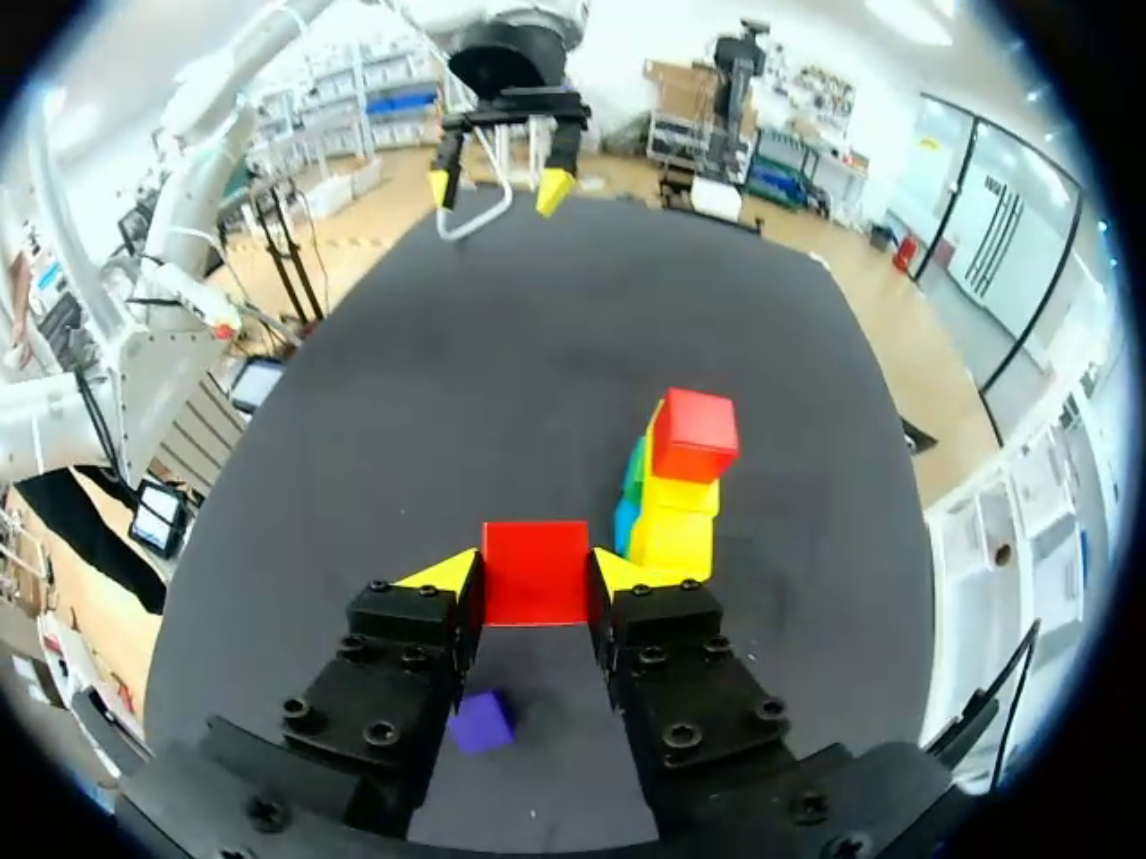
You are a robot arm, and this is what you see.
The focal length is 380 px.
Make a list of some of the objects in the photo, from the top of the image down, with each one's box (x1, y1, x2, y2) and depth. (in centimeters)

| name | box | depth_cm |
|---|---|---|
| white shelf | [646, 111, 754, 183] | 244.4 |
| yellow cube | [641, 401, 720, 517] | 15.6 |
| green cube | [621, 437, 646, 508] | 20.9 |
| blue cube | [614, 498, 639, 558] | 21.7 |
| yellow cube | [630, 506, 713, 582] | 14.5 |
| purple cube | [448, 691, 514, 755] | 14.1 |

